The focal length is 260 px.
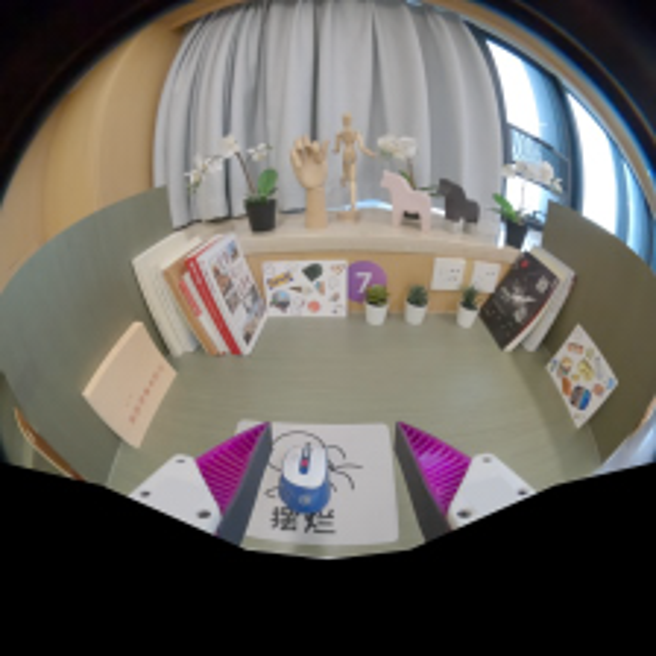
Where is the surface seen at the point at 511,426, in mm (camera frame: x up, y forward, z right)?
(-187, 363, 345)

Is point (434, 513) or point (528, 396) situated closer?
point (434, 513)

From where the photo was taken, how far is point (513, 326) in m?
0.514

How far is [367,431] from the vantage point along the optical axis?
0.394 meters

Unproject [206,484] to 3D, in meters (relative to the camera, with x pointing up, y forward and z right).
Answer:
(-0.062, 0.078, -0.048)

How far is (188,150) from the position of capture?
69.9 centimetres

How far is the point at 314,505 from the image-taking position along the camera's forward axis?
27.6 centimetres

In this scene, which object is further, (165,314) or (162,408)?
(165,314)

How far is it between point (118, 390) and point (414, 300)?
2.255 ft

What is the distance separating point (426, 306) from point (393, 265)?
129 millimetres

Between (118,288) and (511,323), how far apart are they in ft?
2.936

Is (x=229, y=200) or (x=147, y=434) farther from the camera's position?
(x=229, y=200)

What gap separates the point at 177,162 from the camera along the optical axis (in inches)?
26.50

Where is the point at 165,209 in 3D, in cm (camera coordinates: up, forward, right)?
(29.8, 49.8, -41.3)

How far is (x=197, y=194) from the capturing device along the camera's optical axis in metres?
0.769

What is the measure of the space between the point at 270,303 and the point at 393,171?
683mm

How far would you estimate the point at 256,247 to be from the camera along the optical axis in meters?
0.594

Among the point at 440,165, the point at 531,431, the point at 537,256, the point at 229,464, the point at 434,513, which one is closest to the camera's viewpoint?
the point at 434,513

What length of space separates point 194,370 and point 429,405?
0.495 m

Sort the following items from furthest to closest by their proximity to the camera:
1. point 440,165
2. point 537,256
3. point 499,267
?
point 440,165 > point 499,267 > point 537,256

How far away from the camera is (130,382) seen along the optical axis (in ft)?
1.224

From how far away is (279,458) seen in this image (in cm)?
35.7

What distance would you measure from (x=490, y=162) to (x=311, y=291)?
2.891 ft
